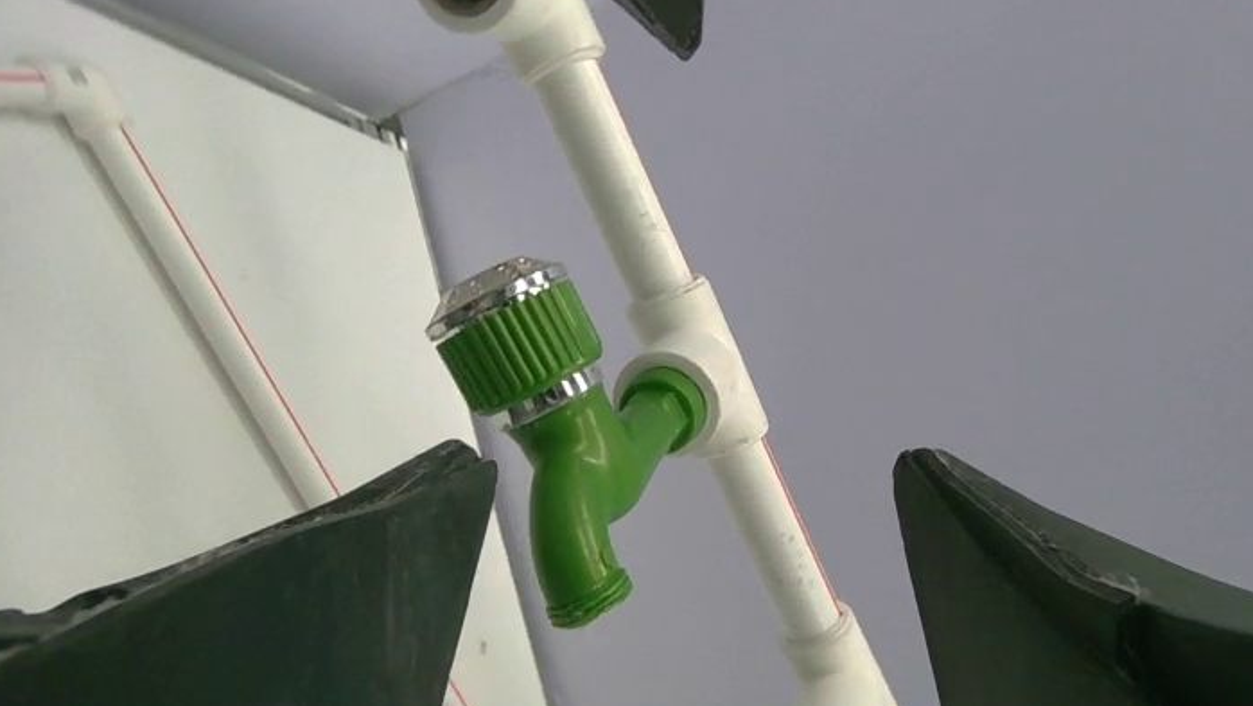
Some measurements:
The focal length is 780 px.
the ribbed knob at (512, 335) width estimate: 1.4 in
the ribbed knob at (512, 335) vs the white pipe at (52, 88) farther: the white pipe
